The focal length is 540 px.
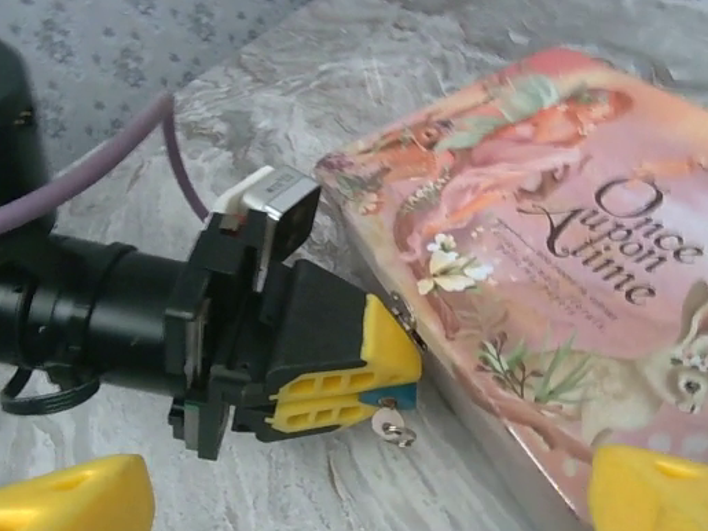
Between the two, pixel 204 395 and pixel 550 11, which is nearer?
pixel 204 395

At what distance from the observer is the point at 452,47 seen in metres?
0.548

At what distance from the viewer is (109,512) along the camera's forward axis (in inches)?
3.17

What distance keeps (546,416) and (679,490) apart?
11.4cm

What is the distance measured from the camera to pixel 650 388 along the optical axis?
178mm

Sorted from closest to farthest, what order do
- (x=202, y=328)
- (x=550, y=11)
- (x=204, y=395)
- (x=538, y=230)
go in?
1. (x=202, y=328)
2. (x=204, y=395)
3. (x=538, y=230)
4. (x=550, y=11)

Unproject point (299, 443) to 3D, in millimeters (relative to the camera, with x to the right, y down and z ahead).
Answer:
(-30, 99, 296)

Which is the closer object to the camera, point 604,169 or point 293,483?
point 604,169

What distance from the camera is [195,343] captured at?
189mm

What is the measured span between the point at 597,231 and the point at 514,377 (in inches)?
3.13

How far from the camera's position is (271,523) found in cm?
27.0

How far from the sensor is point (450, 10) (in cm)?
60.6

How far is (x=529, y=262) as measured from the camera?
0.747 feet

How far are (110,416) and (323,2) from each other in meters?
0.608

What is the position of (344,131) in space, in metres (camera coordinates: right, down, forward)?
(-0.009, -0.123, 0.495)

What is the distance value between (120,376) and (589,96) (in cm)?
27.1

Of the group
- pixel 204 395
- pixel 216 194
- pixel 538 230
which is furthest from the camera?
pixel 216 194

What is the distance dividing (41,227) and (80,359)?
0.051 metres

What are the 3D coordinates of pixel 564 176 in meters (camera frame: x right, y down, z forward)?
(0.101, -0.043, 0.256)

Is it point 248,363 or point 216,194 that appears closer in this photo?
point 248,363

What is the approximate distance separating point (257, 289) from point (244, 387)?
0.054 m

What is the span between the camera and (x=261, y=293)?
0.225m

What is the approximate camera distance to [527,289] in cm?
21.9
